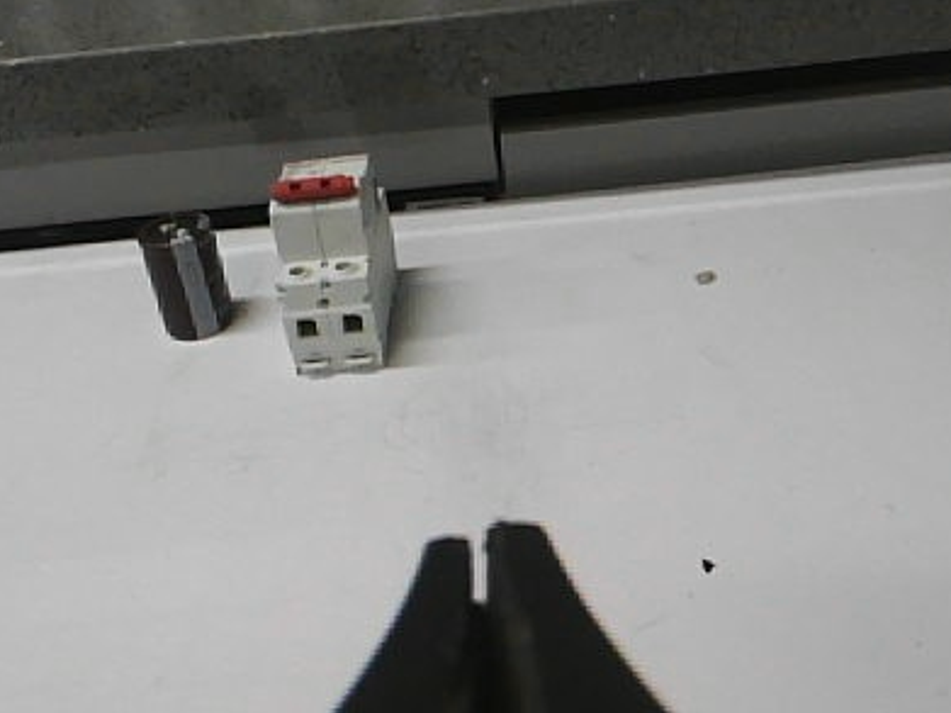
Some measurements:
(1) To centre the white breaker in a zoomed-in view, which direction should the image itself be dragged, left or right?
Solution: right
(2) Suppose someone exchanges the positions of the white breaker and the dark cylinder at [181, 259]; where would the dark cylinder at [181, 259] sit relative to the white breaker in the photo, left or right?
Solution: right
